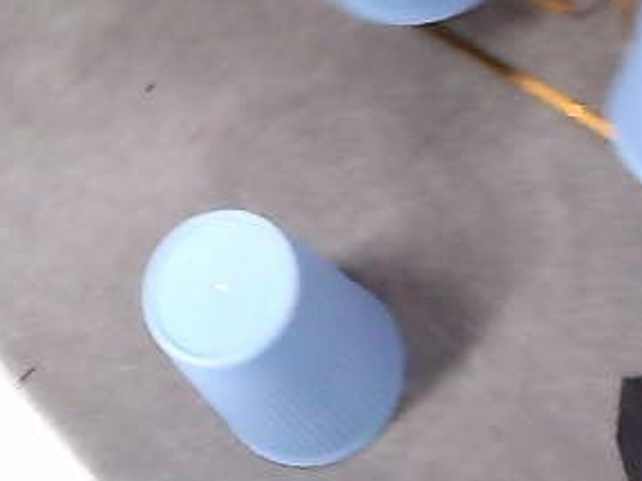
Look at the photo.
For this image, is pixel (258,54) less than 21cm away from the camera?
no
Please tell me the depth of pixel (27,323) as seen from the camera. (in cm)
48.3cm
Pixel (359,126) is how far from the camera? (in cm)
47.5cm
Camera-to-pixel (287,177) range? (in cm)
47.5cm
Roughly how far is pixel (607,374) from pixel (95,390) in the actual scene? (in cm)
22.1cm
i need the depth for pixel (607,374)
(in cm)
40.5cm
